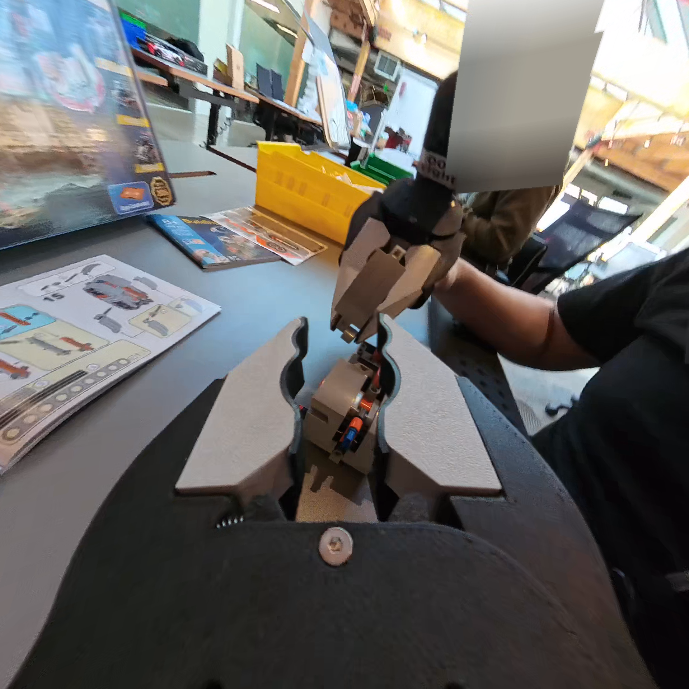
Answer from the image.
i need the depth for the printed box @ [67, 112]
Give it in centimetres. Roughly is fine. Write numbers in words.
twenty-five centimetres
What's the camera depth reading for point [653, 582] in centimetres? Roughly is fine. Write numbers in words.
eighteen centimetres
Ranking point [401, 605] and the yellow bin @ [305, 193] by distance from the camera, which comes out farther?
the yellow bin @ [305, 193]
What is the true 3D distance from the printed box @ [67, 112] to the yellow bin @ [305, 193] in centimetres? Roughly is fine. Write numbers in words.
thirty-three centimetres
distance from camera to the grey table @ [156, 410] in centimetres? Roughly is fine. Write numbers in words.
nineteen centimetres
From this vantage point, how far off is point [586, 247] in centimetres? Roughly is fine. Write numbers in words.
one hundred six centimetres
